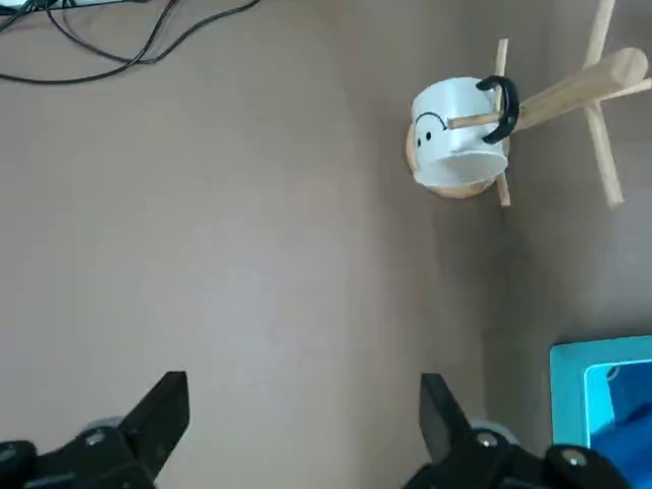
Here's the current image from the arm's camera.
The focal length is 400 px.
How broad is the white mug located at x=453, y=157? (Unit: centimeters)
9.6 centimeters.
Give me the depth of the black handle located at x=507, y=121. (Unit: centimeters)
35.7 centimeters.
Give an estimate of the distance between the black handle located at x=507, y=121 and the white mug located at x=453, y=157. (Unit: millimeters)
56 millimeters.
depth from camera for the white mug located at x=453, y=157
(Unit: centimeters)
38.3 centimeters.
